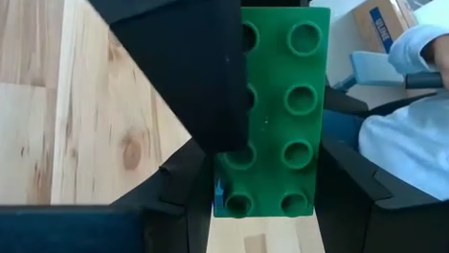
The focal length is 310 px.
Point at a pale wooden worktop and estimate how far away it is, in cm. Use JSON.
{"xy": [11, 108], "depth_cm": 24.8}
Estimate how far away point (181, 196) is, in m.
0.062
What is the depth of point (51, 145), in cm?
25.5
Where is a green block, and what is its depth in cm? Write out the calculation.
Location: (279, 112)
Opposite edges: (260, 216), (281, 7)
Apparent size = √((281 - 260)² + (216 - 7)²) = 210 px
Actual size ≈ 6.0 cm
Distance = focal length × actual size / apparent size = 310 × 6.0 / 210 = 8.9 cm
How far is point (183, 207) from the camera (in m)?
0.058
